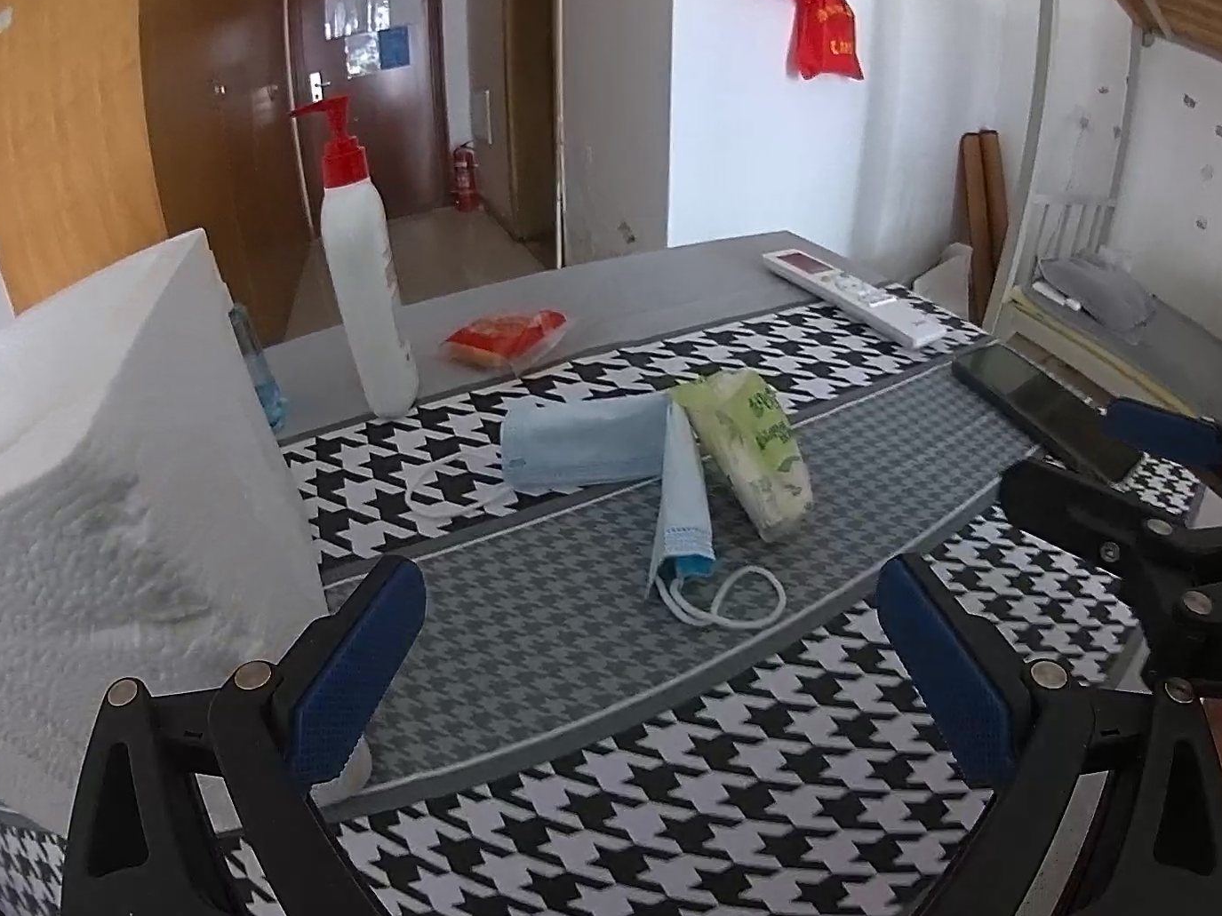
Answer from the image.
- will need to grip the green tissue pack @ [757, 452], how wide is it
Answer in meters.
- I'd say 0.039 m.
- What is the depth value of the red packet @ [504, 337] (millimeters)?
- Roughly 361 mm.
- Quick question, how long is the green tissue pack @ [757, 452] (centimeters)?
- 7.9 cm, roughly.
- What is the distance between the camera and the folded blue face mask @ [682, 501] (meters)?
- Roughly 0.219 m.
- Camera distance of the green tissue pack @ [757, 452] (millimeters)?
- About 238 mm from the camera.
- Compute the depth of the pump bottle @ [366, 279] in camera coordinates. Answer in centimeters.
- It's 27.2 cm away.
